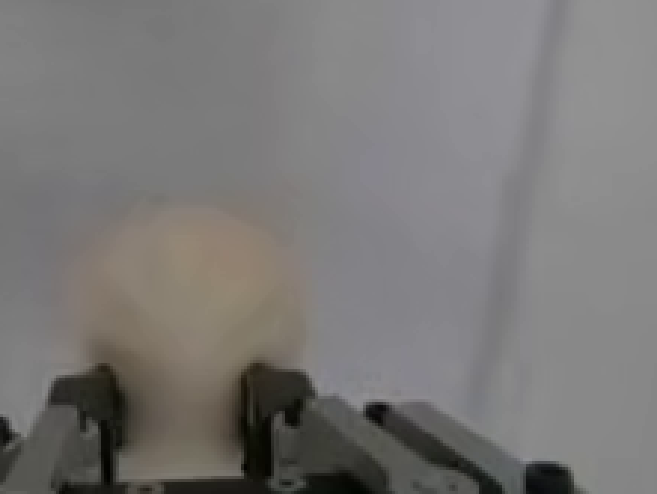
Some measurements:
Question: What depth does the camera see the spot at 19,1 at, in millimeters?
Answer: 437 mm.

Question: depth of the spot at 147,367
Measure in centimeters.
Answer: 22.8 cm.

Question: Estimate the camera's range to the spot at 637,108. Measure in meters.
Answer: 0.620 m.

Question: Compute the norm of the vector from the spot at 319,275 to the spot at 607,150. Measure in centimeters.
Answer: 20.2 cm.

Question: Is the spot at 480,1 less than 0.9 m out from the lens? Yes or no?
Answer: Yes.

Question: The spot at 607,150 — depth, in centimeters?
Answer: 60.9 cm.

